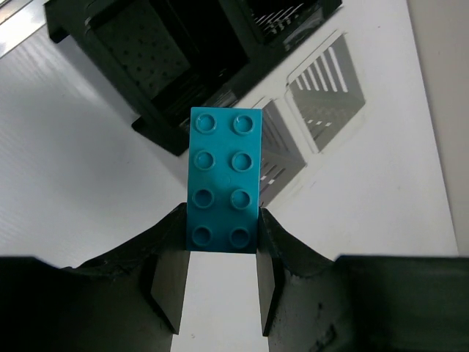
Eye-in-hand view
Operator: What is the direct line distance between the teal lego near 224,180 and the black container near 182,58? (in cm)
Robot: About 19.8 cm apart.
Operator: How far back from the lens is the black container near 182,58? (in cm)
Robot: That's 28.3 cm.
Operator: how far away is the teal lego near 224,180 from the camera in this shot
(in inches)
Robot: Its depth is about 5.2 in.
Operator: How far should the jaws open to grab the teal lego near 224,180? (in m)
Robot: About 0.033 m.
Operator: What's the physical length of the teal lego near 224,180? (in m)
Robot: My estimate is 0.066 m.
